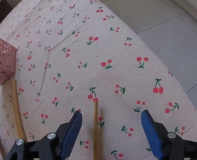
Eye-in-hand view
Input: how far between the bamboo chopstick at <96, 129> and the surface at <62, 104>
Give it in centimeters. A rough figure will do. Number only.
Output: 6
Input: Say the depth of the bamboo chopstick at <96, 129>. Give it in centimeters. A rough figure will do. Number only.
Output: 12
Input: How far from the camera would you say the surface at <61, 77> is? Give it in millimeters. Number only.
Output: 154
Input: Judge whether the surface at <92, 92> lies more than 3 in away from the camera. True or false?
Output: true
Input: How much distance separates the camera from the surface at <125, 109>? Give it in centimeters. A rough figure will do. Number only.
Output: 12
